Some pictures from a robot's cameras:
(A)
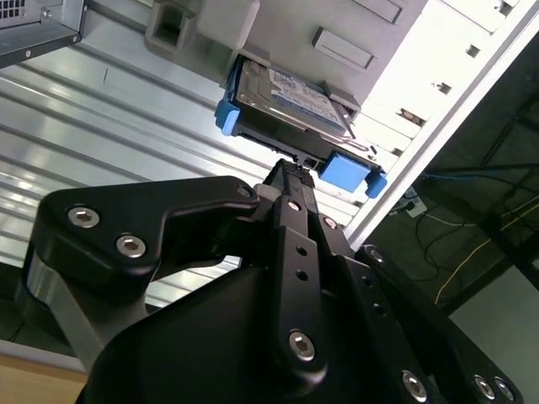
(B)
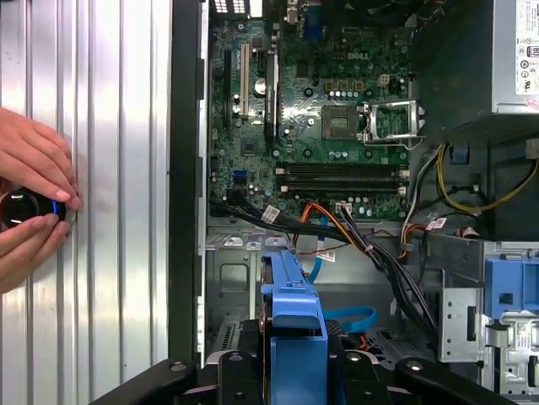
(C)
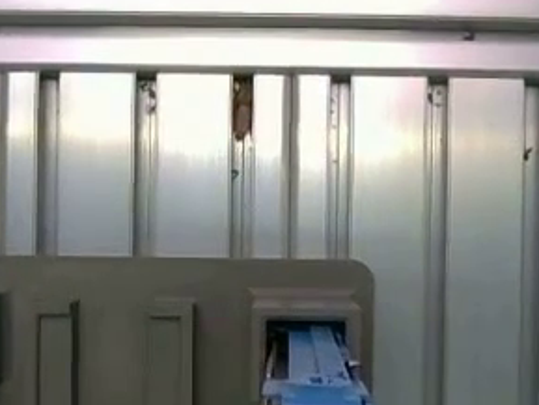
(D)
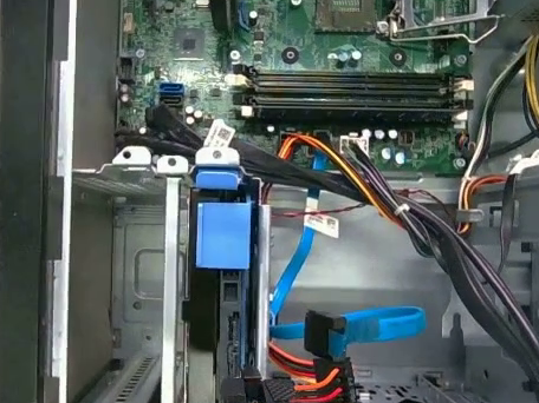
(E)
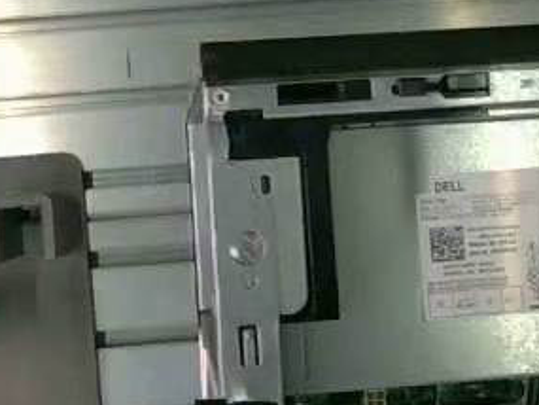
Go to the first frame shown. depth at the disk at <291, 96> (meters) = 0.244
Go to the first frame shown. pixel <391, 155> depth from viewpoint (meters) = 0.384
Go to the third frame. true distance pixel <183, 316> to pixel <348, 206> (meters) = 0.080
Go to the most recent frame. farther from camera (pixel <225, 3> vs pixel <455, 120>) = pixel <225, 3>
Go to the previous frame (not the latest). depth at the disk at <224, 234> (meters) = 0.186
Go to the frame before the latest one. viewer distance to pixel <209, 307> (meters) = 0.188
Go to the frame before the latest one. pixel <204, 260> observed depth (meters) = 0.184
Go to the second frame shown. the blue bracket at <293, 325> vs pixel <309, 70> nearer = blue bracket at <293, 325>
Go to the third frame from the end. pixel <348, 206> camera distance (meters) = 0.304
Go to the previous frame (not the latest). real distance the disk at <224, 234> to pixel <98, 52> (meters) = 0.154
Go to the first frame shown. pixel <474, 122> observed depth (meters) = 1.170
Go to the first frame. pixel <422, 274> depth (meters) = 1.638
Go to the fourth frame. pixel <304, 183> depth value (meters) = 0.278
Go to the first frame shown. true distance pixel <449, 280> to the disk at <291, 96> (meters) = 1.739
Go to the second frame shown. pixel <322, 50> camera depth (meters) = 0.417
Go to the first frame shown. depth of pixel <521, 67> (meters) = 1.073
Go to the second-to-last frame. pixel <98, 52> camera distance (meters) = 0.269
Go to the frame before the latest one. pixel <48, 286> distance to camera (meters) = 0.168
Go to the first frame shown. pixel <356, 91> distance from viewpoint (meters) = 0.333
